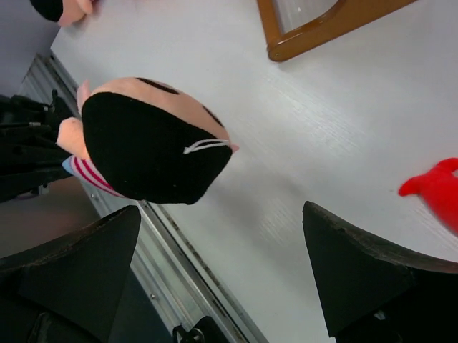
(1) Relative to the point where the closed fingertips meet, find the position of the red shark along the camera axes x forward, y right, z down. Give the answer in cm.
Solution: (12.1, 20.4, -0.7)
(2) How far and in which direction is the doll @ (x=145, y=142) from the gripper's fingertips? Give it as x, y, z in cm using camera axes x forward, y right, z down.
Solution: (4.1, -5.2, -4.0)
